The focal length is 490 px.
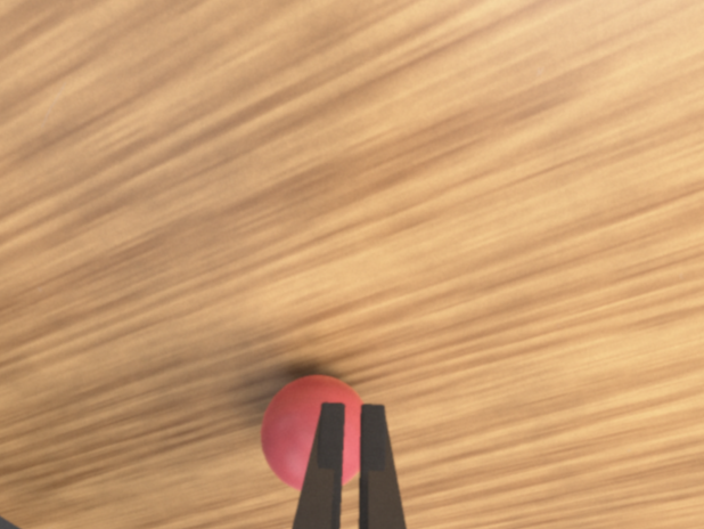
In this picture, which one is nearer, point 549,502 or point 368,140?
point 368,140

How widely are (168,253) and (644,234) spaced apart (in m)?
0.148

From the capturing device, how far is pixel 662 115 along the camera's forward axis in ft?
0.419

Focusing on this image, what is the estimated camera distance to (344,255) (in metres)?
0.155

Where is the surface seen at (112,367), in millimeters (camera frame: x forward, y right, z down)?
(187, -93, 40)

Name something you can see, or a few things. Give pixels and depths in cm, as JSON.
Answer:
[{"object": "ball", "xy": [300, 425], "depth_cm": 15.7}]

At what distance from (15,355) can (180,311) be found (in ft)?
0.237

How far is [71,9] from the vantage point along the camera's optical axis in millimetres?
117

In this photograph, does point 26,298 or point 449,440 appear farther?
point 449,440

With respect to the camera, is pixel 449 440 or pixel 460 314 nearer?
pixel 460 314

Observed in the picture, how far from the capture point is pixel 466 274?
15.8 cm

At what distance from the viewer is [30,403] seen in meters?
0.201

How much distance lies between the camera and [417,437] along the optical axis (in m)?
0.207

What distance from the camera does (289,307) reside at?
168 mm

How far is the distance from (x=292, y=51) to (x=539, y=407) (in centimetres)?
16.0

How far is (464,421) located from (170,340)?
121 millimetres

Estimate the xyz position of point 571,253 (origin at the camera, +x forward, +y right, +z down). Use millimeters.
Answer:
(153, 69, -3)

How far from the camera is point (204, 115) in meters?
0.131
